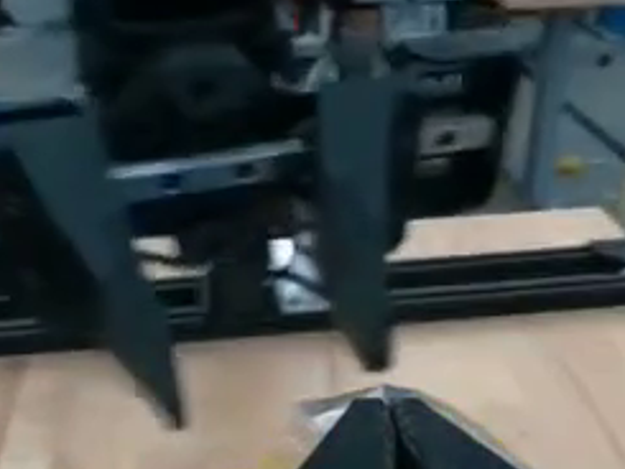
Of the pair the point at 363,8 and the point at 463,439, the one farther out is the point at 363,8.
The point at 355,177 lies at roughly 20.5 cm from the camera.
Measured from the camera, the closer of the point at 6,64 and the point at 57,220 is the point at 57,220.
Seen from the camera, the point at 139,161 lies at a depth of 22.3 cm.
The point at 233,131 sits 22.7 cm from the camera.
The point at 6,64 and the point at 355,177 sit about 422.7 cm from each other.
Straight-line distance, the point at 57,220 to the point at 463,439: 12.7 cm.
